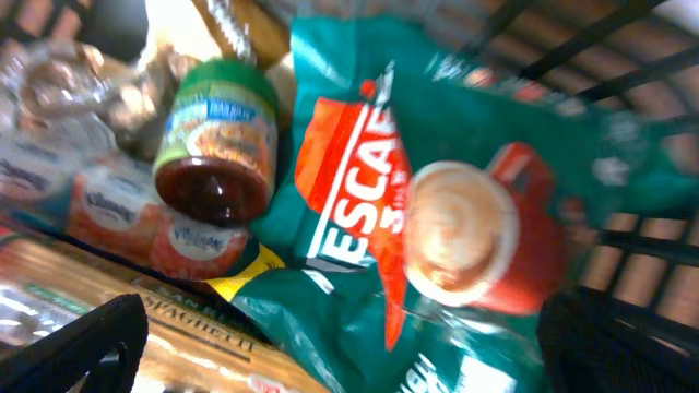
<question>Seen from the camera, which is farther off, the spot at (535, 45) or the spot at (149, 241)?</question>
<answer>the spot at (149, 241)</answer>
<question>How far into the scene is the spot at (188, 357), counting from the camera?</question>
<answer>about 16.0 cm</answer>
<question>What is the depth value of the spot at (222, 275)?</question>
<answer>about 21.7 cm</answer>
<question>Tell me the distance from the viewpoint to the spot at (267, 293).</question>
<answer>about 17.3 cm</answer>
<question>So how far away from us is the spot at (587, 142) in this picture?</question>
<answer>about 15.3 cm</answer>
